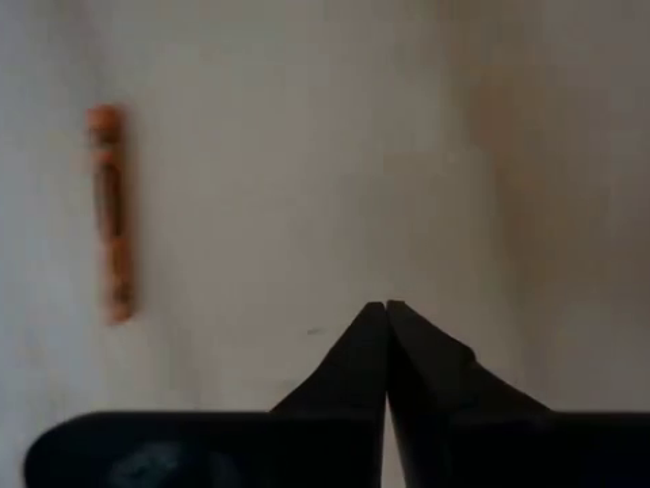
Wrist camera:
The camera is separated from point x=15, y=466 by 239 mm.
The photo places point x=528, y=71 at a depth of 106 mm.
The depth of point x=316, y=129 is 131 mm.
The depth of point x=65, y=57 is 161 mm.
